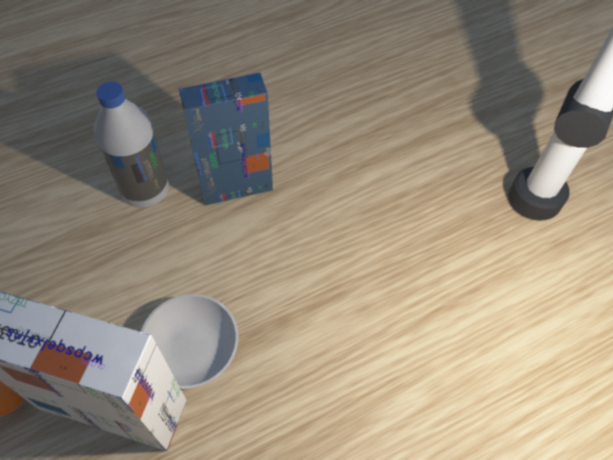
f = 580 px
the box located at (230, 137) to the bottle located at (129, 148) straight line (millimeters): 122
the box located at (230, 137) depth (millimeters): 689
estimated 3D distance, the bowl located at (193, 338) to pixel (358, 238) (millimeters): 248
